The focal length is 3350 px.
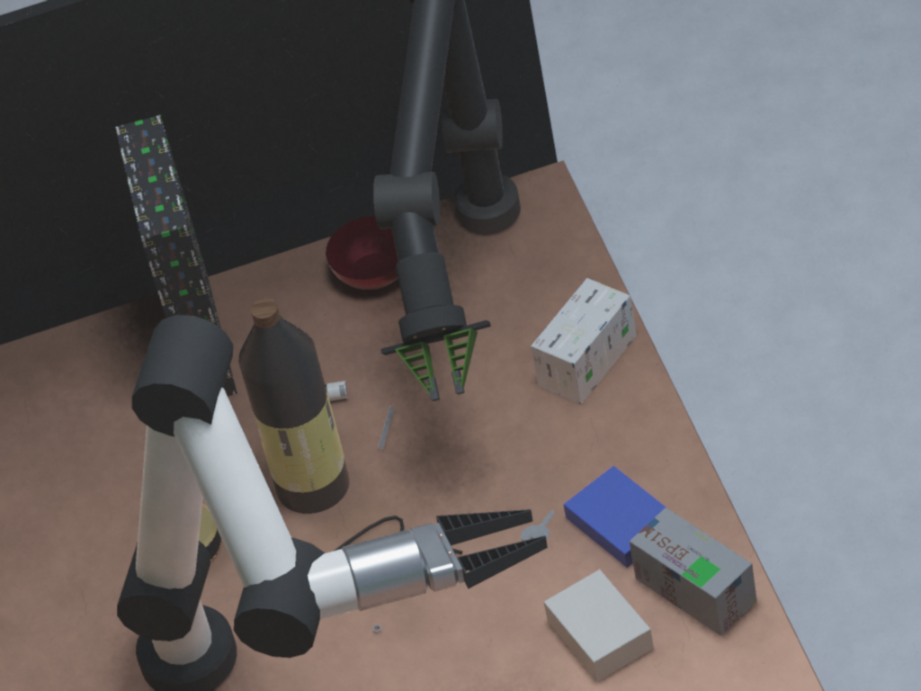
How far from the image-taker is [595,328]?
3948mm

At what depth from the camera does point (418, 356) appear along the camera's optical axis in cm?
375.6

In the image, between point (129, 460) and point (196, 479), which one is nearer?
point (196, 479)

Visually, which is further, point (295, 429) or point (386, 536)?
point (295, 429)

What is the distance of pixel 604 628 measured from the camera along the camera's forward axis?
3.701 metres

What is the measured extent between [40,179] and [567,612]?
90.0cm

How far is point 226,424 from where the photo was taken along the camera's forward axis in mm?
3394

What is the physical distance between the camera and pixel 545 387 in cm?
399.1

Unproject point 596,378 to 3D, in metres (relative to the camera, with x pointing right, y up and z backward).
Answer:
(0.162, -0.039, -3.980)

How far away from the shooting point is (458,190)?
4.187 metres

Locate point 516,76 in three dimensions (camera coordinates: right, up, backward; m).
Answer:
(0.071, 0.340, -4.243)

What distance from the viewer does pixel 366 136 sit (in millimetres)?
4236

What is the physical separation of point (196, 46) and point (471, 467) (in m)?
0.614

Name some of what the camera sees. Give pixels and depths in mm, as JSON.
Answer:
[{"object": "bottle", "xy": [292, 412], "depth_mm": 3786}]

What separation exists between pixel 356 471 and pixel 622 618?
0.418m

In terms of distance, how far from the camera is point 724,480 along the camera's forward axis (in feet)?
15.420

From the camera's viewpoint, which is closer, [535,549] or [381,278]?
[535,549]

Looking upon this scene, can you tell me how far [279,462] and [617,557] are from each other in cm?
40.4
